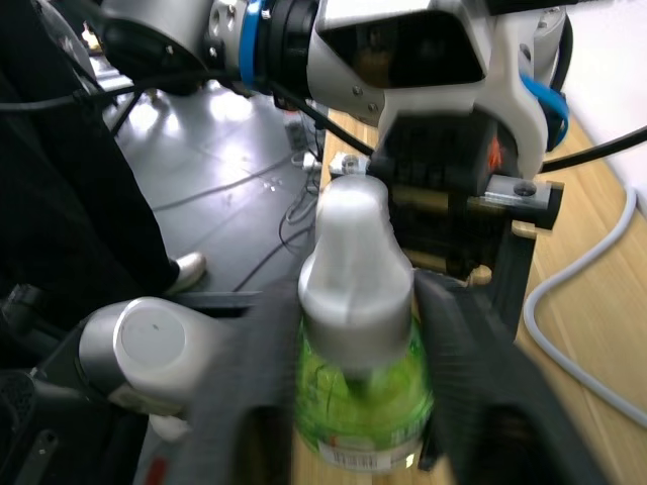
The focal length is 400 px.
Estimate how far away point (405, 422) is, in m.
0.096
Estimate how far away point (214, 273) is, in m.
1.172
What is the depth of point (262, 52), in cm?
19.0
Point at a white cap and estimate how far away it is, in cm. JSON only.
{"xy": [356, 282], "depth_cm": 8.0}
